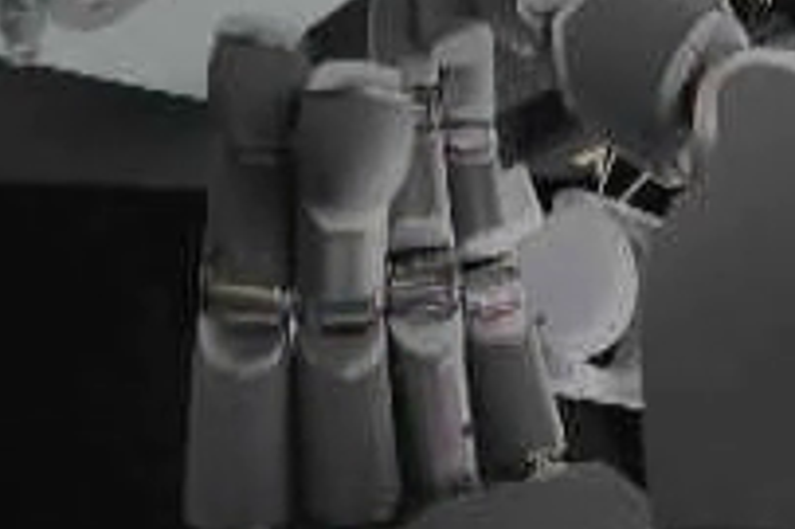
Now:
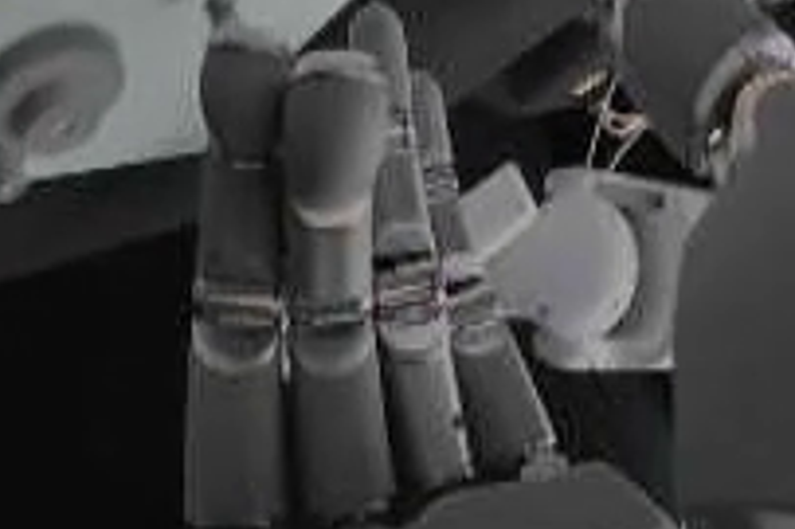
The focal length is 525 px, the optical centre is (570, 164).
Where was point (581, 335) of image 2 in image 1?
[574, 355]
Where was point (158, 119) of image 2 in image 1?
[185, 34]
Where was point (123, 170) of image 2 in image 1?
[135, 91]
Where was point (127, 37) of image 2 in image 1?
out of view
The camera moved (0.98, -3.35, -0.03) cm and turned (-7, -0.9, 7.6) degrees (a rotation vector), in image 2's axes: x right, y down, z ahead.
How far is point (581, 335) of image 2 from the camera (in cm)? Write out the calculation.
Same point in image 1: (574, 355)
Lens distortion: too large to triangulate
Depth ~ 32.5 cm
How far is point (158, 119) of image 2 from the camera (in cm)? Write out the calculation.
Same point in image 1: (185, 34)
Lens distortion: too large to triangulate
Depth ~ 23.5 cm
